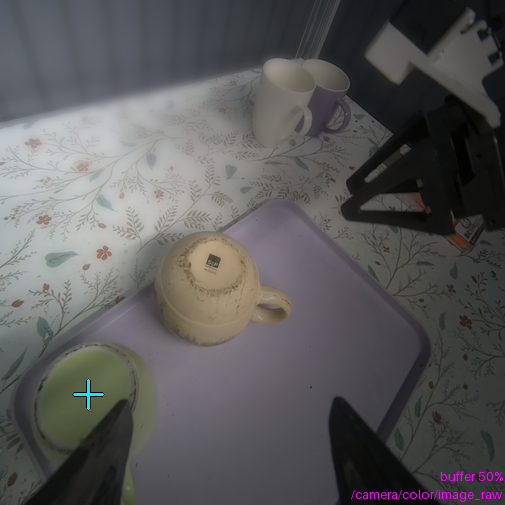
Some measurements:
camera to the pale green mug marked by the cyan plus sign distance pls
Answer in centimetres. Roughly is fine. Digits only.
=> 17
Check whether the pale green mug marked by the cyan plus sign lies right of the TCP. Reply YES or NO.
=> NO
